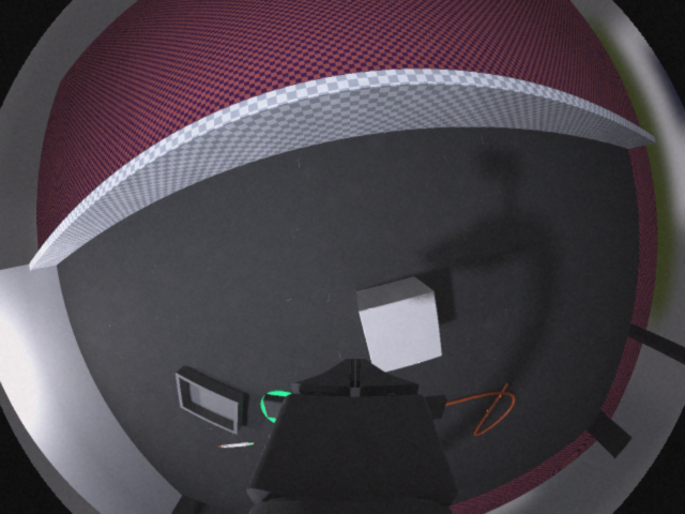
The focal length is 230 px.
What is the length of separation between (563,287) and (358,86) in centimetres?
50.5

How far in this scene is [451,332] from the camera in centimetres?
32.9

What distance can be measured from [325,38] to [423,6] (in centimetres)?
83.1

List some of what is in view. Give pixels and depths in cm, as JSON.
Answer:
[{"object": "pen", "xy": [234, 444], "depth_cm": 37.1}, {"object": "box", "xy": [399, 323], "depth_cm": 24.3}, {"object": "tray", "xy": [208, 402], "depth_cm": 35.9}]

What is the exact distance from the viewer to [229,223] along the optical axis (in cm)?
31.7

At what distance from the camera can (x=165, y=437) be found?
0.40m

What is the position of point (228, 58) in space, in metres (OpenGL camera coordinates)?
(-0.739, 1.288, -0.981)

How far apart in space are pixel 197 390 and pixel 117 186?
40.1 cm

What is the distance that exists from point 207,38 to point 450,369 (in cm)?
225.5

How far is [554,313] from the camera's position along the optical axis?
0.32m

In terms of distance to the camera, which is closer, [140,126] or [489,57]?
[489,57]

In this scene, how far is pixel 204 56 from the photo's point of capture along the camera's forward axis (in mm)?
974

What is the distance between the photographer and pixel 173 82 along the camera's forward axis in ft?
3.28

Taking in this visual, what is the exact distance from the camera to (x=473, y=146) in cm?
29.3

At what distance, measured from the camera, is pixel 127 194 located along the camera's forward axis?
23.4 centimetres

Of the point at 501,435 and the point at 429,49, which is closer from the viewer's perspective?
the point at 501,435

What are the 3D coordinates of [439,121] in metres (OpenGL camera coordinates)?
(0.137, 0.191, -0.269)

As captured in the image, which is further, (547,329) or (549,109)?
(547,329)
